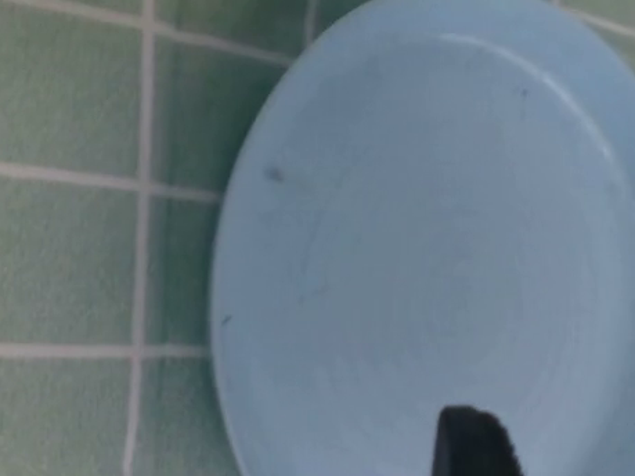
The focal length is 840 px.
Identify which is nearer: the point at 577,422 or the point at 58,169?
the point at 58,169

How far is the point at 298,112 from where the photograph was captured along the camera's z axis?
244 millimetres

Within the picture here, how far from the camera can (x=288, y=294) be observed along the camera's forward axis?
241mm

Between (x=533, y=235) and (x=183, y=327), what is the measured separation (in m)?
0.129

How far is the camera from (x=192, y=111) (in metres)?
0.227

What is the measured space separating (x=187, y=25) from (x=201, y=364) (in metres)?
0.091

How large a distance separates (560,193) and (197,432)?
151 millimetres

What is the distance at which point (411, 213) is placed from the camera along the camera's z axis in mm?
264

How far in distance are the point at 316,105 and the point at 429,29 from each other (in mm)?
45

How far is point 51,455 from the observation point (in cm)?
20.4

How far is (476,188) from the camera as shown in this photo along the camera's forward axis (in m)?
0.276

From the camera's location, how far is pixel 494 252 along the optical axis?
27.9cm

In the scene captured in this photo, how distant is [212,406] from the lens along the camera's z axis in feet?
0.743

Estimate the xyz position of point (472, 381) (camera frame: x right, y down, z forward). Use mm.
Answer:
(50, 47, 272)

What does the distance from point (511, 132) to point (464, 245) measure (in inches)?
1.68

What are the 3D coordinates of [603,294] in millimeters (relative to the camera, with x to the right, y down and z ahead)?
(102, 20, 300)

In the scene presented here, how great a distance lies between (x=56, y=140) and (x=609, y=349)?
202mm

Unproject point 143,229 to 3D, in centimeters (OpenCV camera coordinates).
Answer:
(-4.5, -0.2, 21.8)

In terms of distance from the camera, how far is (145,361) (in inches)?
8.55
